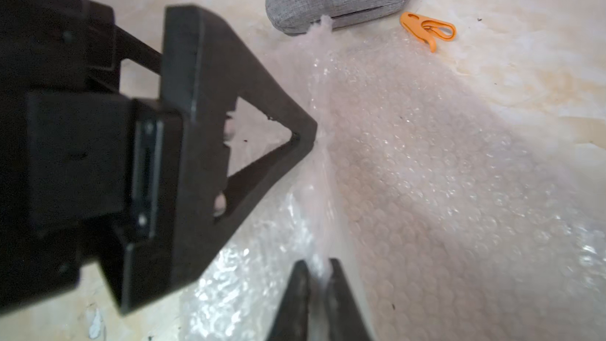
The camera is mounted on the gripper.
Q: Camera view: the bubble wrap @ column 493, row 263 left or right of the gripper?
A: right
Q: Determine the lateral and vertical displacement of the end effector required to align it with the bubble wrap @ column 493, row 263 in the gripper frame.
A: right: 119 millimeters, down: 51 millimeters
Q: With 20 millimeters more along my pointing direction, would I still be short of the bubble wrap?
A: yes
